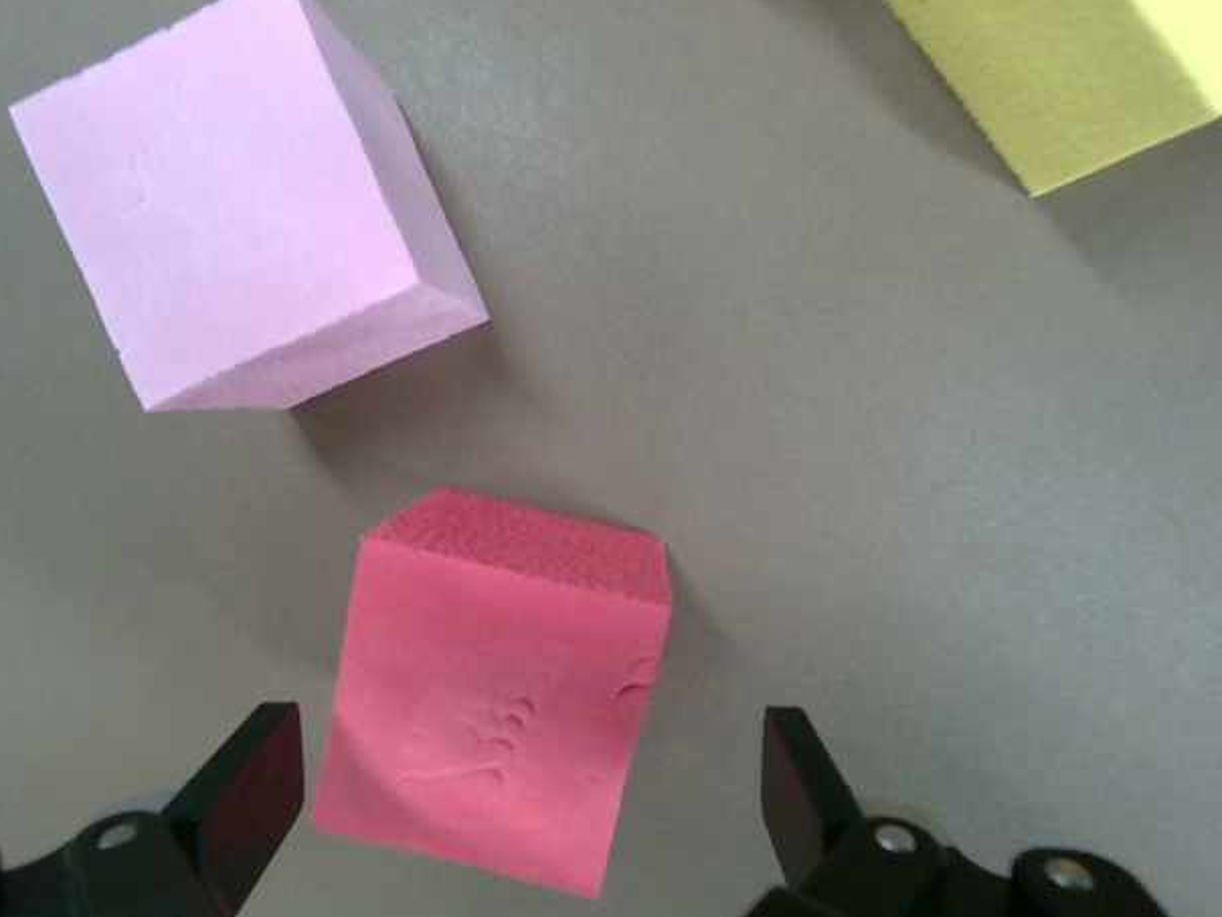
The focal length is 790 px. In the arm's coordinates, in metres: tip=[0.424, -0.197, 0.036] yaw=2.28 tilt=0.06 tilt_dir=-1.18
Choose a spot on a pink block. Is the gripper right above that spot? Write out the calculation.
Pink block: at (504, 638)
Where the gripper would land: (531, 750)
Offset right in the picture ~ -0.003 m
Offset up in the picture ~ 0.029 m
Picture right, in the arm's axes = (cos(yaw), sin(yaw)) = (cos(2.28), sin(2.28)) = (-0.651, 0.759)
Picture up, in the arm's axes = (-sin(yaw), cos(yaw)) = (-0.759, -0.651)
Move = offset right * picture right + offset up * picture up = -0.003 * (-0.651, 0.759) + 0.029 * (-0.759, -0.651) = (-0.020, -0.021) m
New position = tip + move = (0.424, -0.197) + (-0.020, -0.021) = (0.404, -0.218) m
Length of the move = sqrt((-0.020)**2 + (-0.021)**2) = 0.029 m
Lined up (within 0.02 m)? 0.029 >= 0.02, so no
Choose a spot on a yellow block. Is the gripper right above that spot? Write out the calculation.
Yellow block: at (1081, 61)
Where the gripper would land: (531, 750)
Offset right in the picture ~ 0.109 m
Offset up in the picture ~ 0.137 m
Picture right, in the arm's axes = (cos(yaw), sin(yaw)) = (cos(2.28), sin(2.28)) = (-0.651, 0.759)
Picture up, in the arm's axes = (-sin(yaw), cos(yaw)) = (-0.759, -0.651)
Move = offset right * picture right + offset up * picture up = 0.109 * (-0.651, 0.759) + 0.137 * (-0.759, -0.651) = (-0.175, -0.006) m
New position = tip + move = (0.424, -0.197) + (-0.175, -0.006) = (0.249, -0.203) m
Length of the move = sqrt((-0.175)**2 + (-0.006)**2) = 0.175 m
Lined up (within 0.02 m)? 0.175 >= 0.02, so no
